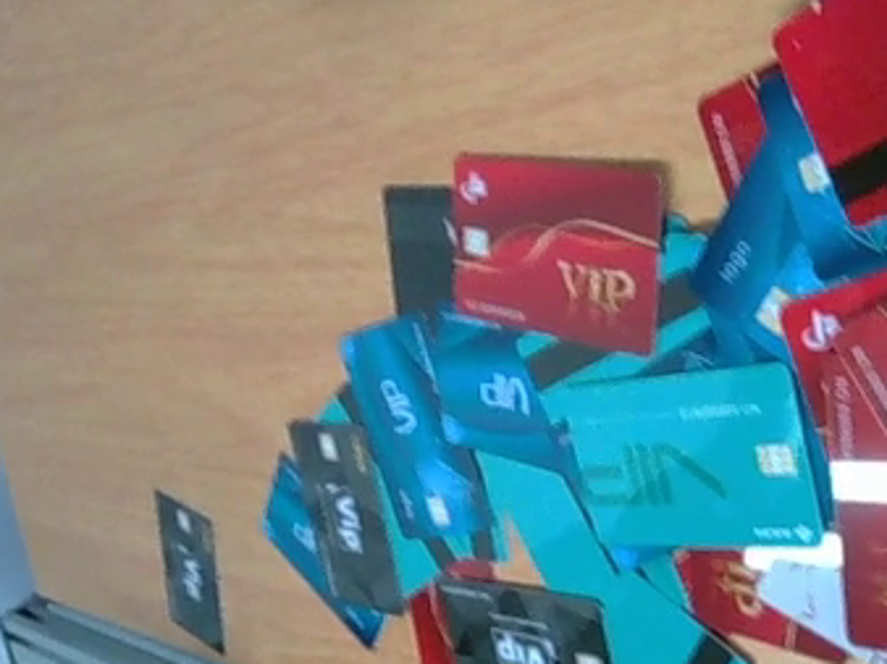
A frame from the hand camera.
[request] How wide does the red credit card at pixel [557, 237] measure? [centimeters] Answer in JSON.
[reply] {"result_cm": 5.4}
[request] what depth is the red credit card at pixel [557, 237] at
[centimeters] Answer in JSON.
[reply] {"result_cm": 32.4}
